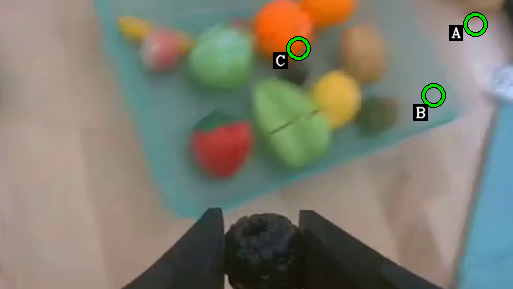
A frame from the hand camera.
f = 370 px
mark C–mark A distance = 281 mm.
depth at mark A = 476 mm.
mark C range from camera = 329 mm.
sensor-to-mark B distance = 408 mm.
